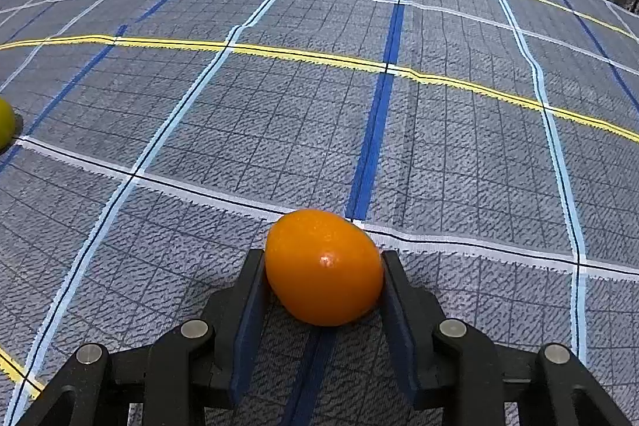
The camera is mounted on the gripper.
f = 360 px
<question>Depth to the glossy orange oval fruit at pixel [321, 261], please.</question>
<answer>I'd estimate 0.097 metres.</answer>
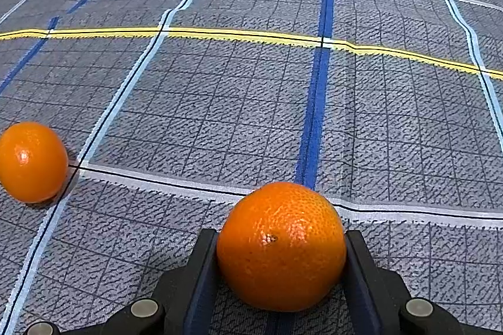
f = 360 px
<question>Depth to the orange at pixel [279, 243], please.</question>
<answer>I'd estimate 0.096 metres.</answer>
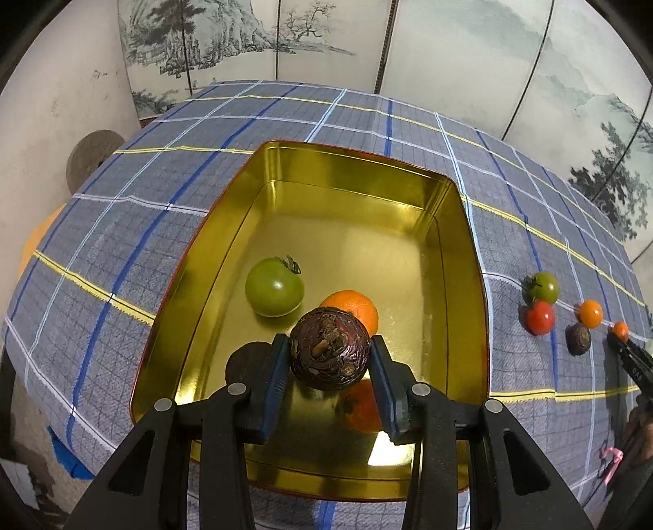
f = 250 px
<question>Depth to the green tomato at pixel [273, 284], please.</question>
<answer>I'd estimate 0.143 metres.</answer>
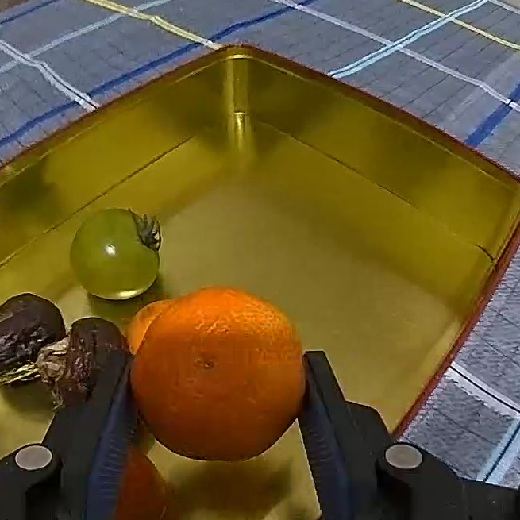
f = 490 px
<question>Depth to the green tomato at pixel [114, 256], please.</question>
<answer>I'd estimate 0.184 metres.</answer>
